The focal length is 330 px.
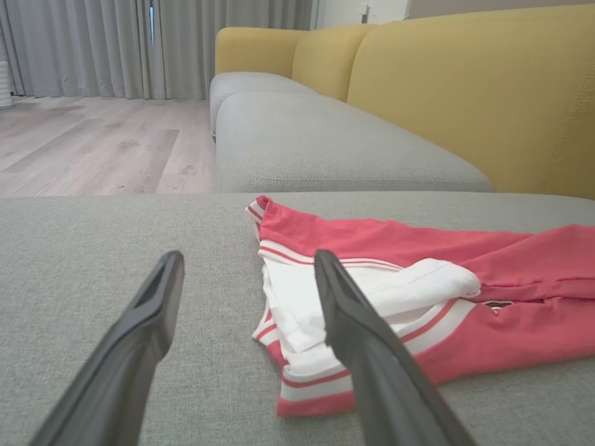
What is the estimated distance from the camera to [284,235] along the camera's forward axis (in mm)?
279

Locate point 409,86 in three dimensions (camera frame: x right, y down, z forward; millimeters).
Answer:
(357, -441, 1141)

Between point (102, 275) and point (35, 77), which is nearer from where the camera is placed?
point (102, 275)

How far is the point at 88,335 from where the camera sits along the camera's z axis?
0.634ft

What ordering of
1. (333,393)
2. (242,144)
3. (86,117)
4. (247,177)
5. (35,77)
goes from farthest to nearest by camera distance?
(35,77) → (86,117) → (242,144) → (247,177) → (333,393)

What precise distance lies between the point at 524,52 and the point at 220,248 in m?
0.79

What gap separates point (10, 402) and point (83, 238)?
0.555 ft

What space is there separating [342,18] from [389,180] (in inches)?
92.52

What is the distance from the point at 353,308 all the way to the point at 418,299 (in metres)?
0.15

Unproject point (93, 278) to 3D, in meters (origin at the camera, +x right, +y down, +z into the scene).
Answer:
(-0.159, 0.044, 0.238)

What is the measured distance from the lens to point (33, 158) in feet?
4.88

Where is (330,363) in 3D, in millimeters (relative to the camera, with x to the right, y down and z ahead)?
(16, 71, 170)

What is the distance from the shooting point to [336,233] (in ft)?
0.99

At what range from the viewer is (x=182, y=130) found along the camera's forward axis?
2213 mm

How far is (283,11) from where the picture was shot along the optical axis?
3271 millimetres

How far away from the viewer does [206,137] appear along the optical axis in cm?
210.9

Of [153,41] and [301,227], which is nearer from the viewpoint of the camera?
[301,227]

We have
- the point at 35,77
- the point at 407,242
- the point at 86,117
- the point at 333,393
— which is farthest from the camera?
the point at 35,77

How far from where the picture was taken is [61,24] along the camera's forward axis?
2.84 m

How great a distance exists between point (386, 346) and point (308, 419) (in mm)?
127

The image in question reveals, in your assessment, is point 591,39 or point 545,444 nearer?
point 545,444

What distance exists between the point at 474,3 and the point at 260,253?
1.50 metres

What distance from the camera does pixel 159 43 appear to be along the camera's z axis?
3122 millimetres
